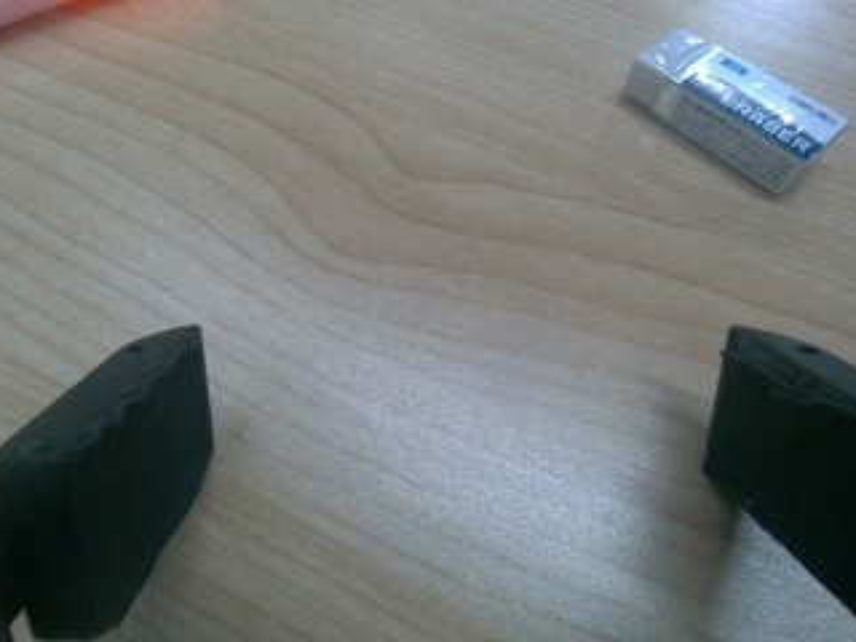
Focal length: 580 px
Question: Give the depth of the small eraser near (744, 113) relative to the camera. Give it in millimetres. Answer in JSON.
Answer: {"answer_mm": 122}

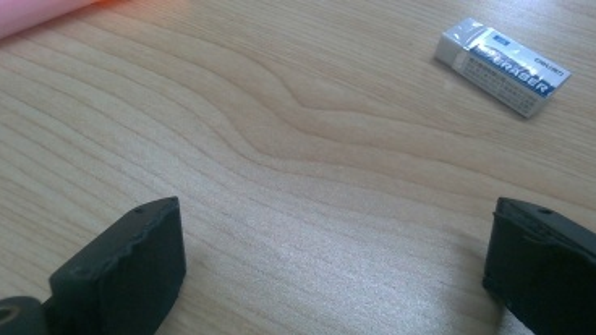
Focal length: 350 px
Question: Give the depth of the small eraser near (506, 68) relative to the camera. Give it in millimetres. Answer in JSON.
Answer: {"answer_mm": 122}

